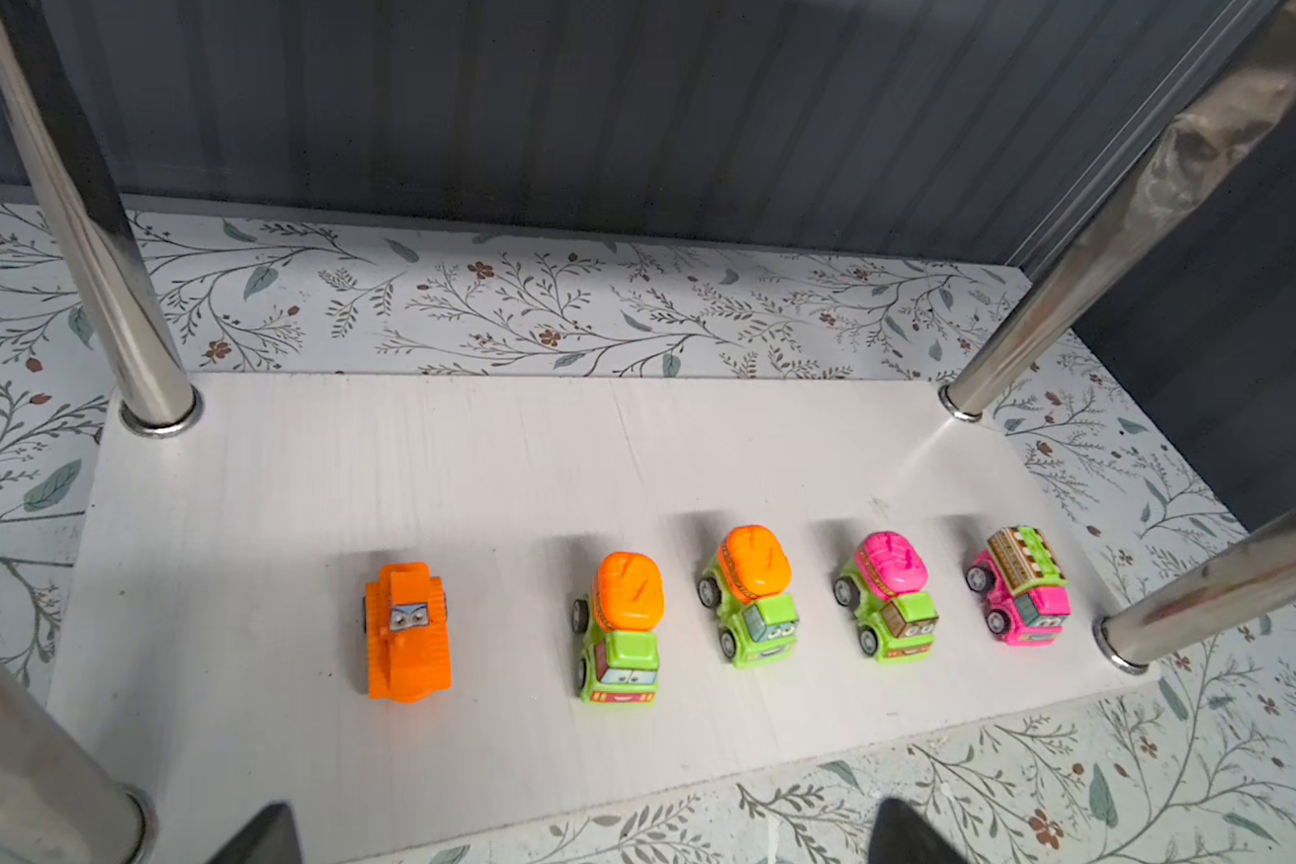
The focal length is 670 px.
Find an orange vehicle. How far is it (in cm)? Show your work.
Pixel: (407, 613)
Endpoints: (366, 635), (446, 630)
Size in the image = sqrt((446 - 366)^2 + (635 - 630)^2) = 80 px
Actual size: about 2.8 cm
Distance from the camera = focal length * actual size / size in the image = 670 * 2.8 / 80 = 23.4 cm
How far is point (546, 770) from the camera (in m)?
0.244
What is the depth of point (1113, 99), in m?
0.620
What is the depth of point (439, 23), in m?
0.438
